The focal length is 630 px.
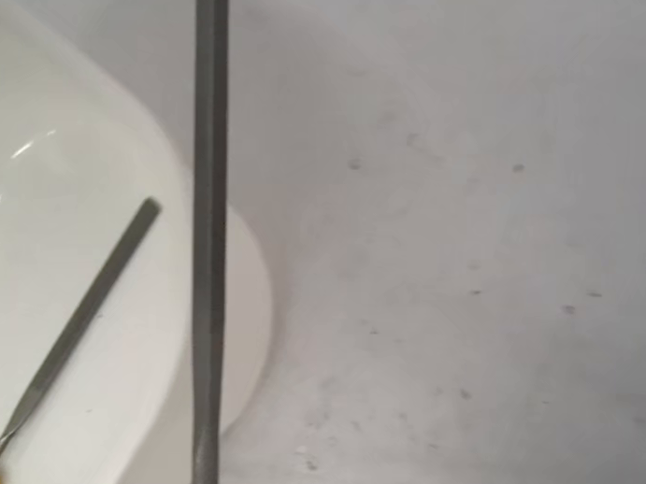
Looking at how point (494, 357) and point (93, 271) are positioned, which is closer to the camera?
point (494, 357)

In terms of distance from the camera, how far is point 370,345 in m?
0.178

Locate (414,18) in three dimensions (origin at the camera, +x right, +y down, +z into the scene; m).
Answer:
(0.023, -0.056, 0.197)

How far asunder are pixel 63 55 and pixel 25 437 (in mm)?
136

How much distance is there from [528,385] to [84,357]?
146 mm

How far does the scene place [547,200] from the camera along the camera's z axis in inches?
6.72

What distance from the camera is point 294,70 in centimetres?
20.9

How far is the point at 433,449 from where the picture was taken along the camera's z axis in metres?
0.165

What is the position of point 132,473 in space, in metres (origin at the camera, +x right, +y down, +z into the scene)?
(-0.044, 0.049, 0.134)

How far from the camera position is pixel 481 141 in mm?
180

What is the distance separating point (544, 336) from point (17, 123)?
200mm

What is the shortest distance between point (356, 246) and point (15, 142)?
15.0 centimetres

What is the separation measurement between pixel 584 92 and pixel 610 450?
8.0 cm

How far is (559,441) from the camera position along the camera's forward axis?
0.155 m

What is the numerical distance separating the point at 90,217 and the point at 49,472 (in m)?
0.090

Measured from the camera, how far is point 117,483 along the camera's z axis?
129 millimetres

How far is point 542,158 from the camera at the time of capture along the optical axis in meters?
0.174

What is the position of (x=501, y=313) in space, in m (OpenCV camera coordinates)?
(0.043, 0.018, 0.168)

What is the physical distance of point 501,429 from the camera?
161 mm

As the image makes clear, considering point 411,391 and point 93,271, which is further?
point 93,271
